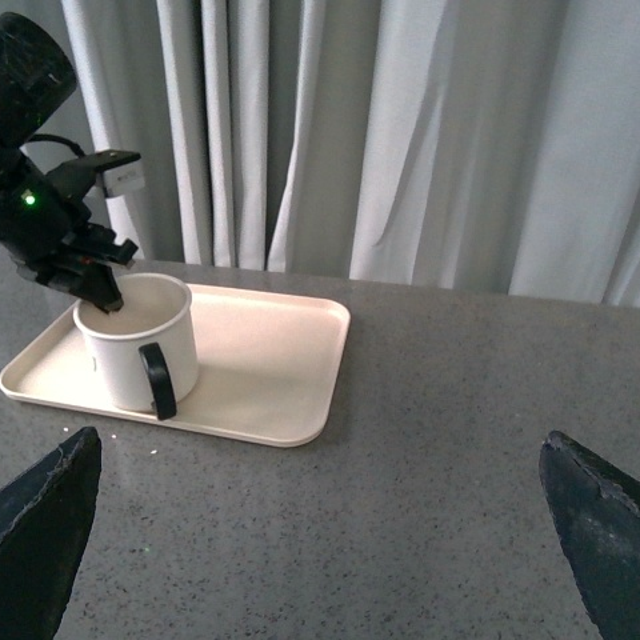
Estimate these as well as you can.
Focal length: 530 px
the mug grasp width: 0.085 meters
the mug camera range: 0.408 meters
